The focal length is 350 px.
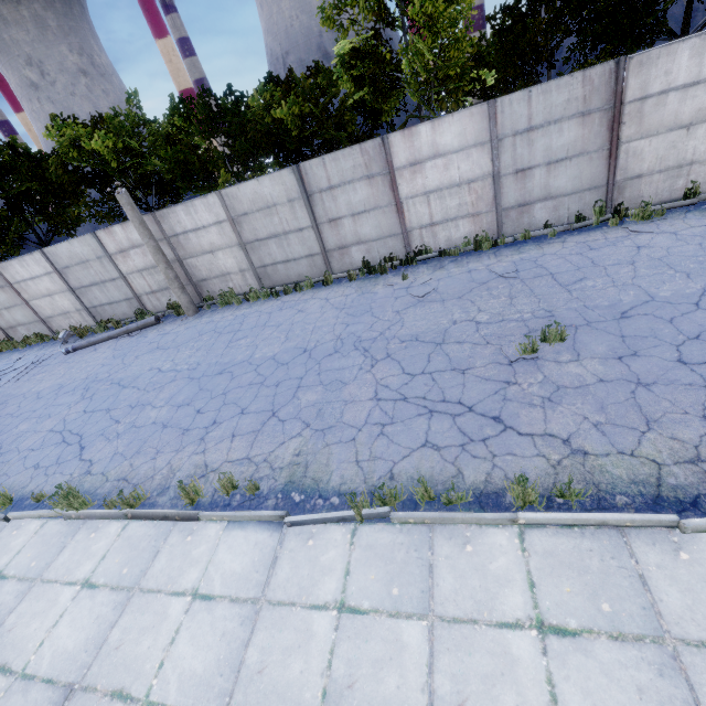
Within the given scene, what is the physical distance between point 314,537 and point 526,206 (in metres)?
10.7

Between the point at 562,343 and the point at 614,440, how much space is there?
227 centimetres

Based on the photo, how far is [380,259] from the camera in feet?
40.4

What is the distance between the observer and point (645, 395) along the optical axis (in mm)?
5016

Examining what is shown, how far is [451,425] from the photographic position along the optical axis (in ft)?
18.4

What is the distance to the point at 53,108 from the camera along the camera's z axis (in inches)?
2948

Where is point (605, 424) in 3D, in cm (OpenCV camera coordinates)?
(345, 97, 483)

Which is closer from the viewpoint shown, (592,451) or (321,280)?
(592,451)

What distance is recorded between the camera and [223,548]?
4.91 meters

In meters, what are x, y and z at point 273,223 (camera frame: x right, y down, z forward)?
(-2.77, -4.49, 12.23)

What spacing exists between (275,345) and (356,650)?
7.22m

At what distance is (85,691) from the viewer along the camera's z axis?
397 cm

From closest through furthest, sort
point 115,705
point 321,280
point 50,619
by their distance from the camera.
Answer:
point 115,705 < point 50,619 < point 321,280

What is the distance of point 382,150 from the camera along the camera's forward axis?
1052cm

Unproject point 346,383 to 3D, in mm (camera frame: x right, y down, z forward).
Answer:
(-126, 628, 7305)

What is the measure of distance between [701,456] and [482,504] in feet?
8.42

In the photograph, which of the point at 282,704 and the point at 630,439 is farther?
the point at 630,439

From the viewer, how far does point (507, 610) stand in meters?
3.47

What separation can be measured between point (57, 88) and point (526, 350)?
109 m

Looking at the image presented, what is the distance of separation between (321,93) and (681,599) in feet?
49.1

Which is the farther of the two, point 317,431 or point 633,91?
point 633,91

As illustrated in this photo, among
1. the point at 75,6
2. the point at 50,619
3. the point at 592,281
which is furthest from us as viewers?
the point at 75,6

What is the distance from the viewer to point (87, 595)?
4973mm
